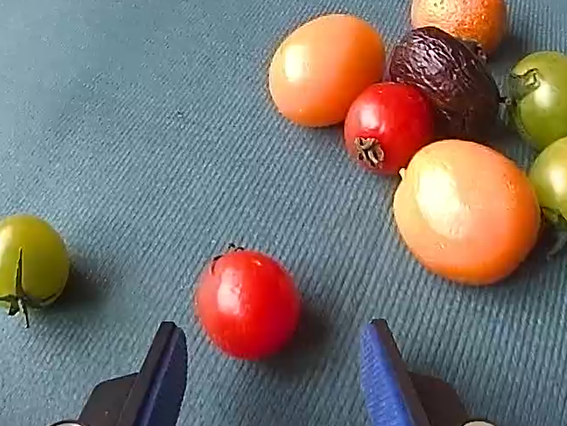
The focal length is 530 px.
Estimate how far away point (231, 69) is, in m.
0.214
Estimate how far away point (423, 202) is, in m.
0.134
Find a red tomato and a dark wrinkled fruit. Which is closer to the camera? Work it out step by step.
Red tomato: pixel (246, 298), depth ≈ 12.6 cm
Dark wrinkled fruit: pixel (447, 69), depth ≈ 15.0 cm
Comparison: 12.6 < 15.0
Closer: red tomato
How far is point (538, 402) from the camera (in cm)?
11.9
